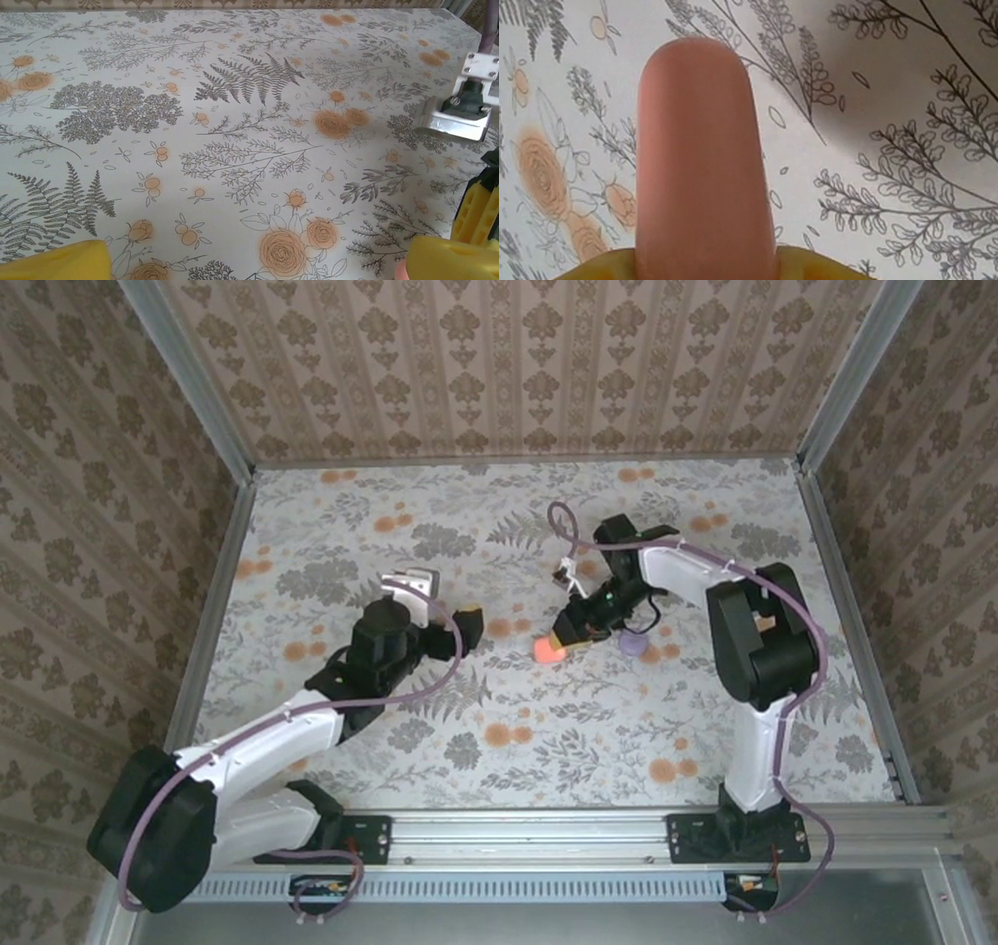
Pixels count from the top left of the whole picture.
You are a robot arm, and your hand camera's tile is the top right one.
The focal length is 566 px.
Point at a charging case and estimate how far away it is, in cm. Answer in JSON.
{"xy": [696, 194], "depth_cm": 8.2}
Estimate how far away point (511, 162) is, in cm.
26.8
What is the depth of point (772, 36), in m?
0.140
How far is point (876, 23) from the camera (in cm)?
12.0
